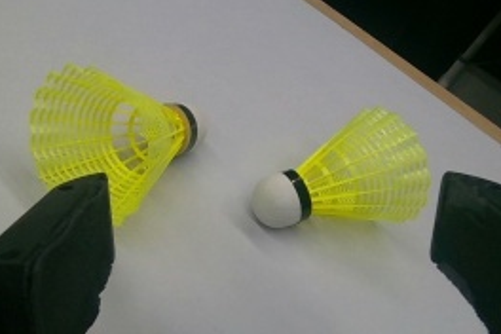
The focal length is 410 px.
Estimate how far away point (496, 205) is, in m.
0.076
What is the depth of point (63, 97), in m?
0.173
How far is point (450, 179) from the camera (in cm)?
8.8
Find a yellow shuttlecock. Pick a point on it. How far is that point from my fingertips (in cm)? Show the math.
Where the fingertips would meet: at (269, 191), depth ≈ 11.2 cm
Yellow shuttlecock: at (105, 129), depth ≈ 19.0 cm
Ahead = object depth - fingertip depth = 19.0 - 11.2 = 7.8 cm
Right of the fingertips ≈ -6.9 cm
Down from the fingertips ≈ -2.4 cm
Distance = √(ahead² + right² + down²) = √(7.8² + (-6.9)² + (-2.4)²) = 10.7 cm
